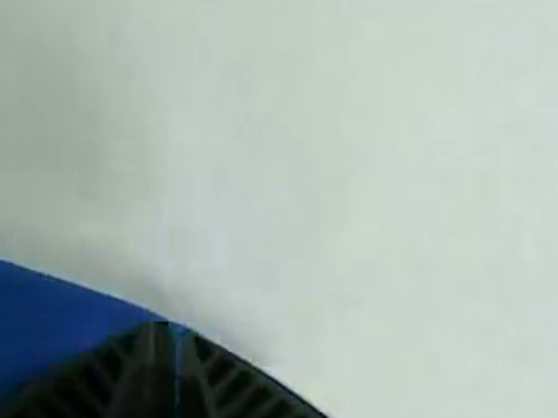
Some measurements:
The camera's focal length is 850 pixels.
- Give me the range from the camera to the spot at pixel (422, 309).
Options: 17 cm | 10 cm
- 17 cm
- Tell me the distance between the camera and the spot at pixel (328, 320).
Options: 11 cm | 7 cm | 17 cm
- 17 cm
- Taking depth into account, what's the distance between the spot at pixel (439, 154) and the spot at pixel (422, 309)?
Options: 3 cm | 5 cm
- 3 cm
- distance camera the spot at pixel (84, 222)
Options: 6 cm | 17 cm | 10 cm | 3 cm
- 17 cm
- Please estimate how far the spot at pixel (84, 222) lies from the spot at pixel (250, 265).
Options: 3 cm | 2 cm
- 3 cm
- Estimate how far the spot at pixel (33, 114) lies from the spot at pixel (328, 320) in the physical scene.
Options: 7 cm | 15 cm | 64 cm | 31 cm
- 7 cm
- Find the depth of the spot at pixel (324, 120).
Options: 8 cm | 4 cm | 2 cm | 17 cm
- 17 cm
